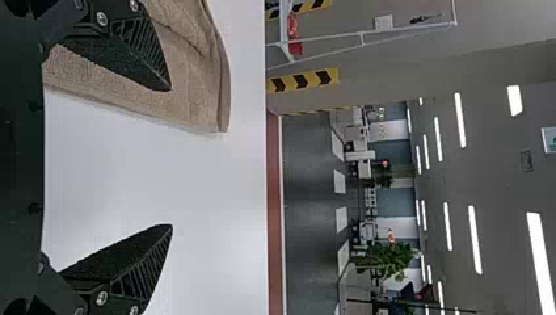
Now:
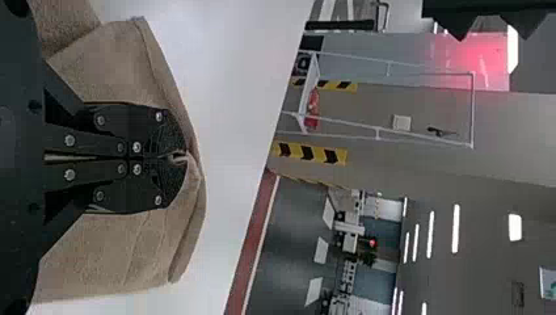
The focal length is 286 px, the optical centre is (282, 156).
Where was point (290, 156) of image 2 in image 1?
[285, 89]
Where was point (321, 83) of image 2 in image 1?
[296, 7]
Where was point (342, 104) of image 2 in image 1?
[322, 22]
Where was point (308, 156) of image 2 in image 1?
[303, 84]
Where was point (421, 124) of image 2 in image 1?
[403, 18]
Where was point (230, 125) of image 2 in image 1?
[226, 13]
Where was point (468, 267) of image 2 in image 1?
[479, 155]
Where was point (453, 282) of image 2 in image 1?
[467, 174]
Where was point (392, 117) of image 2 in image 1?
[374, 21]
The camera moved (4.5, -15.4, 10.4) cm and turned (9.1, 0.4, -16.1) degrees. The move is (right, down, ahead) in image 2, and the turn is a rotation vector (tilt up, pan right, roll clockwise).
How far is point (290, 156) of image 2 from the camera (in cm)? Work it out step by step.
In image 1: (285, 89)
Lens distortion: small
Without the rotation = (285, 89) rotated by (-9.1, -0.4, 16.1) degrees = (295, 138)
Parallax in y = 138 − 156 = -18 px
Pixels from centre = 138 − 156 = -18 px
Depth = (focal length × move down − pixels from centre × move ahead) / parallax = (286 × (-15.4) − (-18) × 10.4) / (-18) = (-4404.4 − (-187.2)) / (-18) = -4217.2 / (-18) = 234.3 cm
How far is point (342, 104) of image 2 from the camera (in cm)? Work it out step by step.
In image 1: (322, 22)
Lens distortion: small
Without the rotation = (322, 22) rotated by (-9.1, -0.4, 16.1) degrees = (345, 88)
Parallax in y = 88 − 104 = -16 px
Pixels from centre = 88 − 156 = -68 px
Depth = (focal length × move down − pixels from centre × move ahead) / parallax = (286 × (-15.4) − (-68) × 10.4) / (-16) = (-4404.4 − (-707.2)) / (-16) = -3697.2 / (-16) = 231.1 cm
